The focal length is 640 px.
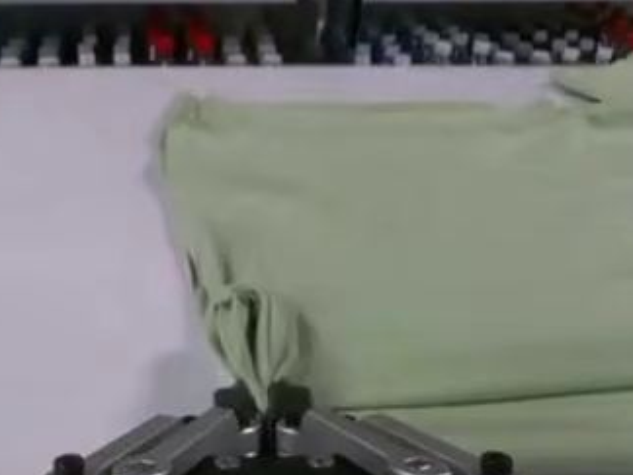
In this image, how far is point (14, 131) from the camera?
0.412 metres

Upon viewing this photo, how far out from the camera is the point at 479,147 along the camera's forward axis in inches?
17.46

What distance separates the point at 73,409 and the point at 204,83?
32.3 cm

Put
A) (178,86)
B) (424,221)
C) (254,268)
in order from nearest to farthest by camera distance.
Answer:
(254,268) < (424,221) < (178,86)

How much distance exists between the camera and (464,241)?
35.8 centimetres

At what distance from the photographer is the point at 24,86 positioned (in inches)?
18.30

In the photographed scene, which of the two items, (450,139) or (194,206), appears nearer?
(194,206)

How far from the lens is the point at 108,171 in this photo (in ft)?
1.266

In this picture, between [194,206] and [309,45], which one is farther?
[309,45]

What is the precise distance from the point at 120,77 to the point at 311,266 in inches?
10.73

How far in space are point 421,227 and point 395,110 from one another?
13.1 centimetres

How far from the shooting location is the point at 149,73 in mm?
508

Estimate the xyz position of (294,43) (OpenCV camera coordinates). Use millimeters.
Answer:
(-47, -381, 1271)

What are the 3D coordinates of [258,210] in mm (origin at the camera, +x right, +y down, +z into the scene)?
(-33, -15, 356)

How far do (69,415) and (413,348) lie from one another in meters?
0.148

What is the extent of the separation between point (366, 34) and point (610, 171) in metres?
1.103

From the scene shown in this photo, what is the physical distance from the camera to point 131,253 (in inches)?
12.86

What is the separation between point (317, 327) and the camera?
11.58 inches

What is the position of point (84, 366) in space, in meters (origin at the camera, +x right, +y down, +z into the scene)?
(-0.099, 0.055, 0.263)

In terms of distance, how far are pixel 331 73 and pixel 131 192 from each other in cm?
23.5

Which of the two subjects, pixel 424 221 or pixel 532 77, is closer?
pixel 424 221

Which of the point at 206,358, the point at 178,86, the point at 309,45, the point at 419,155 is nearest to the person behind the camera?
the point at 206,358

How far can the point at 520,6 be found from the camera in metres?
1.559
